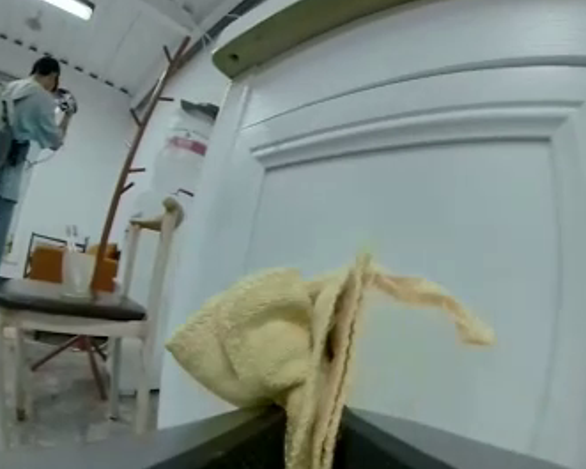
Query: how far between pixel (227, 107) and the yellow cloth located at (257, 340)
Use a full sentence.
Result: The real-world distance between pixel (227, 107) and the yellow cloth located at (257, 340) is approximately 0.274m.
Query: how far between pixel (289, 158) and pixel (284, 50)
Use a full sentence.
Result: The real-world distance between pixel (289, 158) and pixel (284, 50) is approximately 0.144m.
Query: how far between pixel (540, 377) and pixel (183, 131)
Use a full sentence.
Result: The real-world distance between pixel (540, 377) and pixel (183, 131) is approximately 1.416m.
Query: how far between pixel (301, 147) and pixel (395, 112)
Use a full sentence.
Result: The real-world distance between pixel (301, 147) and pixel (395, 112) is approximately 0.070m.
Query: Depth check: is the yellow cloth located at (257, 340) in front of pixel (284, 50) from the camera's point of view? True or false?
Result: true
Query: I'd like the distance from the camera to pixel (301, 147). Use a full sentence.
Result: The distance from the camera to pixel (301, 147) is 0.193m.
